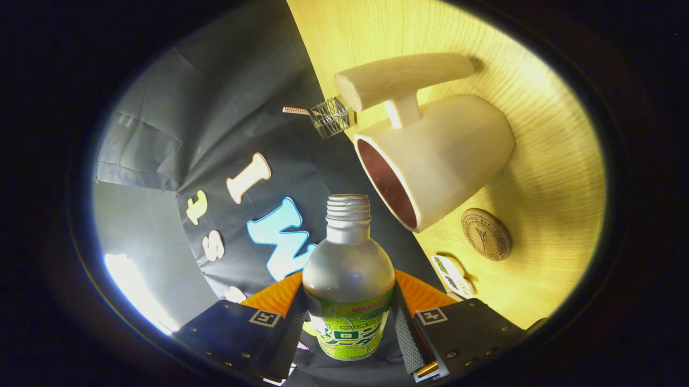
depth from camera for the cream cup at (441, 156)
Answer:
8.1 cm
Say the depth of the bottle at (349, 274).
Answer:
9.3 cm
In terms of distance from the camera, by what margin does the surface at (347, 117) exceed the surface at (358, 140)?
Answer:
29.1 cm
Seen from the camera, which is farther off, the surface at (211, 232) or the round cork coaster at (486, 234)?
Answer:
the surface at (211, 232)
Please determine whether the surface at (225, 94) is closer to the camera than the surface at (203, 202). Answer yes or no.
Answer:
yes
What's the distance to the surface at (359, 169) from the camera position?
Answer:
66.4 cm
90 cm: is the surface at (310, 208) farther than that from the camera? Answer yes or no.
Answer:
no
